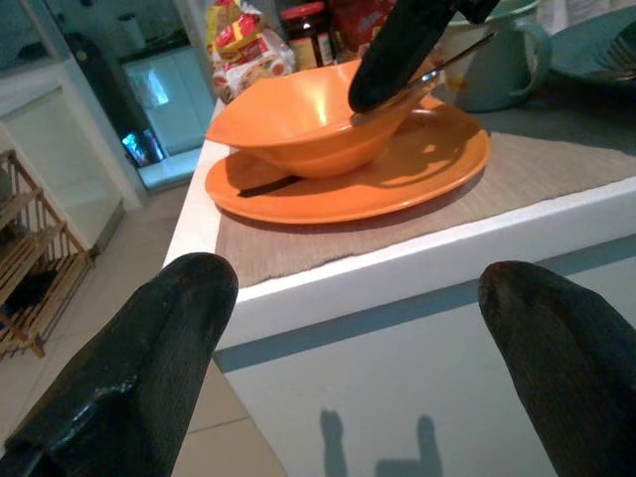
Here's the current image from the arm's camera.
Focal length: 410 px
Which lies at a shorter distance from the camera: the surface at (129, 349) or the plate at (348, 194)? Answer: The surface at (129, 349)
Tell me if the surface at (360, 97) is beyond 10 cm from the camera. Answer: Yes
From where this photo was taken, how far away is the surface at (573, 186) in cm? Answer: About 24.8 cm
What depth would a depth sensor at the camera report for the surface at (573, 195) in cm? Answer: About 24.0 cm
